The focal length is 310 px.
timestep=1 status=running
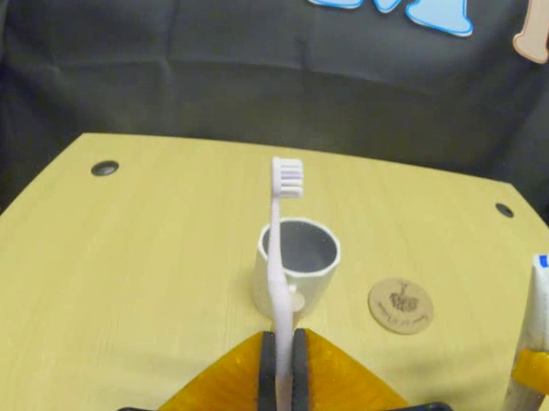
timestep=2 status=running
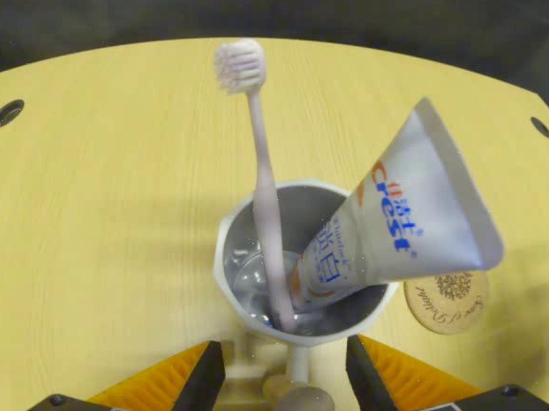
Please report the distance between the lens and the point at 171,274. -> about 7.5 inches
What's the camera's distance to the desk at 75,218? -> about 7.9 inches
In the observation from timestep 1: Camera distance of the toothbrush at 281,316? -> about 4.9 inches
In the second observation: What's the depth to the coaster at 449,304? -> about 7.8 inches
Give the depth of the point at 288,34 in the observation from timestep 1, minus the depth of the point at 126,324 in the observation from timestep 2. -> 13.5 inches
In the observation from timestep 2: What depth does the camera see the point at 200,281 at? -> about 7.5 inches
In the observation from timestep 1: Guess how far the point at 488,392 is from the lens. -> about 8.4 inches
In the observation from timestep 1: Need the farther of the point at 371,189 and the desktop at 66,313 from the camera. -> the point at 371,189
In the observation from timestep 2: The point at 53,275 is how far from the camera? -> about 6.9 inches
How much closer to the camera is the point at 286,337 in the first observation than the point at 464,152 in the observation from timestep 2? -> 6.5 inches
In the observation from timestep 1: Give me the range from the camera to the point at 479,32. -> about 17.9 inches
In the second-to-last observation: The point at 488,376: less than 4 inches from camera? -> no
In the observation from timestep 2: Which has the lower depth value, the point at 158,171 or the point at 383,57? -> the point at 158,171
